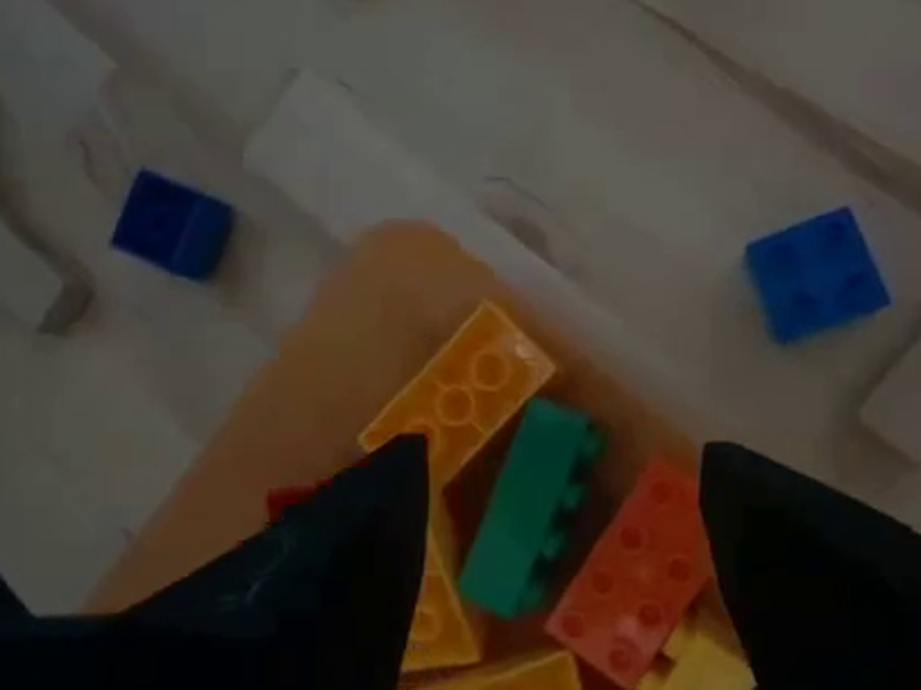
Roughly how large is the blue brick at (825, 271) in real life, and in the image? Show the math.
True size: about 3.3 cm
Edge pixels: (760, 296), (870, 255)
Size in the image = sqrt((870 - 760)^2 + (296 - 255)^2) = 117 px
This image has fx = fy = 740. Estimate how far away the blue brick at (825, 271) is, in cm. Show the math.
Depth = focal length * true size / size in the image = 740 * 3.3 / 117 = 20.9 cm
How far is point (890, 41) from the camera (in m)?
0.236
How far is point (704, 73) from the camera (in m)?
0.251
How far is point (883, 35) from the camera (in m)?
0.237
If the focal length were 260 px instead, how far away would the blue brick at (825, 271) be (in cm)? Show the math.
Depth = focal length * true size / size in the image = 260 * 3.3 / 117 = 7.3 cm
